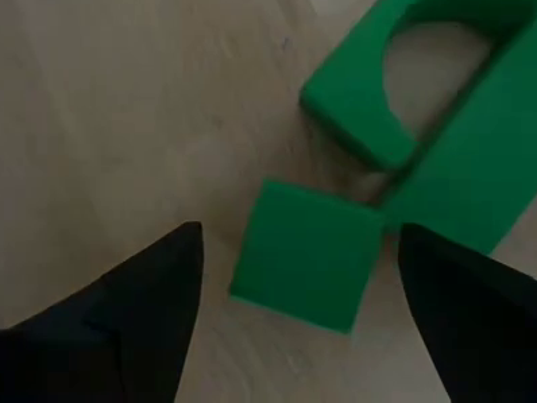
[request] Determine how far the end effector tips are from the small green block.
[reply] 0.3 inches.
